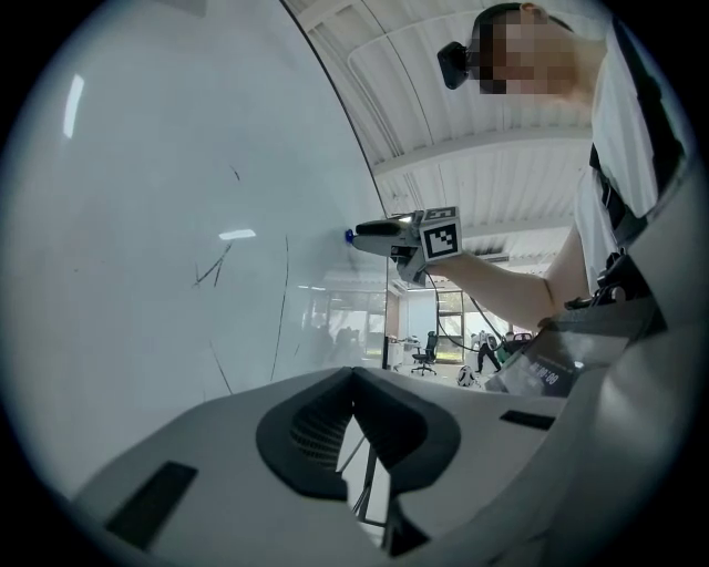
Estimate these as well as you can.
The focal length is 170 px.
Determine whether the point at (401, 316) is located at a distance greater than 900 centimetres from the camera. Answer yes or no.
no
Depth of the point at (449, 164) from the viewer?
153.6 centimetres
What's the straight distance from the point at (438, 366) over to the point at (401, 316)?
205.3 centimetres
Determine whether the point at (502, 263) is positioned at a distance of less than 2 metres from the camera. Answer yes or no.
no
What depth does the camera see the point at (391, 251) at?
29.8 centimetres
